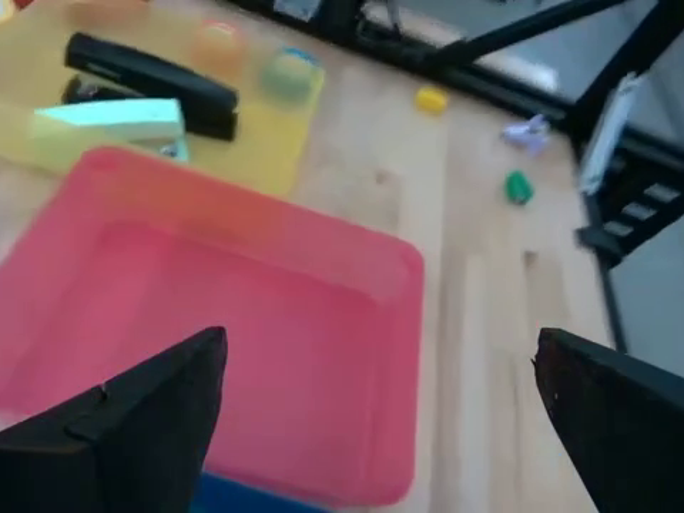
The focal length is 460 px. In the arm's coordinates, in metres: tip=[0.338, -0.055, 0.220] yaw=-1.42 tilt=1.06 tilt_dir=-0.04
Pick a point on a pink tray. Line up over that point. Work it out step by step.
Pink tray: pixel (161, 254)
Where the gripper would land: (253, 493)
Gap right in the picture ~ -0.082 m
Gap up in the picture ~ 0.178 m
Picture right, in the arm's axes = (cos(yaw), sin(yaw)) = (cos(-1.42), sin(-1.42)) = (0.150, -0.989)
Picture up, in the arm's axes = (-sin(yaw), cos(yaw)) = (0.989, 0.150)
Move = gap right * picture right + gap up * picture up = -0.082 * (0.150, -0.989) + 0.178 * (0.989, 0.150) = (0.164, 0.108) m
New position = tip + move = (0.338, -0.055) + (0.164, 0.108) = (0.502, 0.053) m
Distance to move = sqrt(0.164**2 + 0.108**2) = 0.196 m
Already lined up (within 0.02 m)? 0.196 >= 0.02, so no
